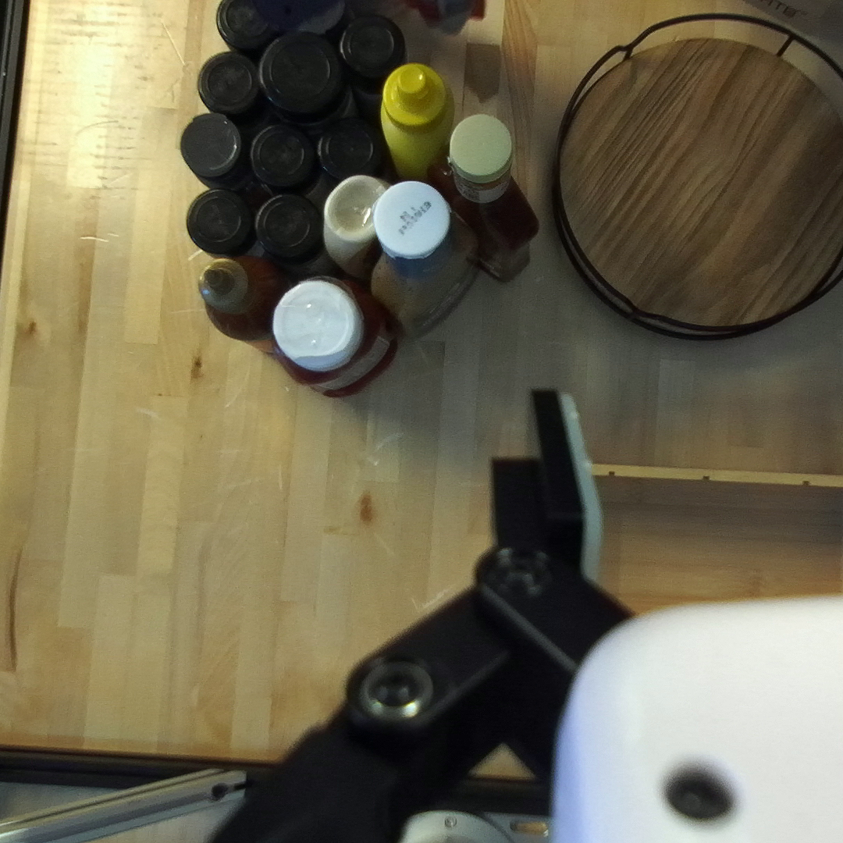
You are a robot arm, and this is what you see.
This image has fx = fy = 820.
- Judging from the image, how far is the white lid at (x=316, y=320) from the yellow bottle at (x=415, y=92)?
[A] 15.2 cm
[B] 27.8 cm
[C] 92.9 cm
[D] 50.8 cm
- A
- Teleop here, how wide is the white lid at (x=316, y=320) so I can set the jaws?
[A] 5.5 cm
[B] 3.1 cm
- A
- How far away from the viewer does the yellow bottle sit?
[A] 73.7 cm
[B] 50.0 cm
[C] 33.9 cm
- B
